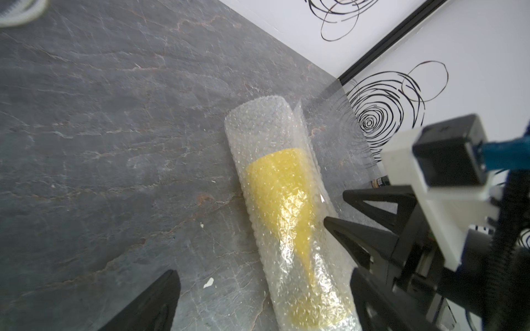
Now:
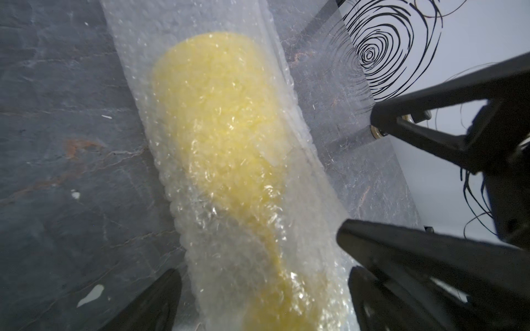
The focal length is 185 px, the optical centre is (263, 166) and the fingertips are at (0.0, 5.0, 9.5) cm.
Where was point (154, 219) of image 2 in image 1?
[235, 243]
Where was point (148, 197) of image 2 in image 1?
[232, 229]
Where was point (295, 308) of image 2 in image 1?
[324, 301]
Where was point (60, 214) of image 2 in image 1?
[196, 235]
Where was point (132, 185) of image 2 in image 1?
[224, 221]
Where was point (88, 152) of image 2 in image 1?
[206, 202]
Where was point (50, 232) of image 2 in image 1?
[192, 244]
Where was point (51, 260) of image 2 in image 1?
[193, 260]
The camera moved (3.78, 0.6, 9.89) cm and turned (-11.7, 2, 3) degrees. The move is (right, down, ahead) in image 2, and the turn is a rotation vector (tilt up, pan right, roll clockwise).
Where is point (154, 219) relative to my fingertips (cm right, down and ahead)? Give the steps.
Same point in image 1: (235, 243)
Lens distortion: small
Corrected for the turn = (235, 243) rotated by (11.7, -2, -3) degrees = (233, 203)
Shift in x = 233 - 154 = 79 px
Pixels from centre = 233 - 263 = -30 px
Depth = (focal length * move right - pixels from centre * move ahead) / shift = (185 * 3.78 - (-30) * 9.89) / 79 = (699.3 - (-296.7)) / 79 = 996 / 79 = 12.6 cm
Right of the camera ~ -7.4 cm
Down from the camera ~ 3.3 cm
From the fingertips = (right, down, depth) - fingertips = (-7.4, 3.3, 12.6) - (0.0, 5.0, 9.5) = (-7.4, -1.7, 3.1) cm
Between the fingers? no
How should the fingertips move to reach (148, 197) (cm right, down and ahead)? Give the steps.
Same point in image 1: (232, 229)
Lens distortion: small
Corrected for the turn = (232, 229) rotated by (11.7, -2, -3) degrees = (229, 191)
Shift in x = 229 - 148 = 81 px
Pixels from centre = 229 - 263 = -34 px
Depth = (focal length * move right - pixels from centre * move ahead) / shift = (185 * 3.78 - (-34) * 9.89) / 81 = (699.3 - (-336.26)) / 81 = 1035.56 / 81 = 12.8 cm
Right of the camera ~ -7.9 cm
Down from the camera ~ 2.0 cm
From the fingertips = (right, down, depth) - fingertips = (-7.9, 2.0, 12.8) - (0.0, 5.0, 9.5) = (-7.9, -3.0, 3.3) cm
Between the fingers? no
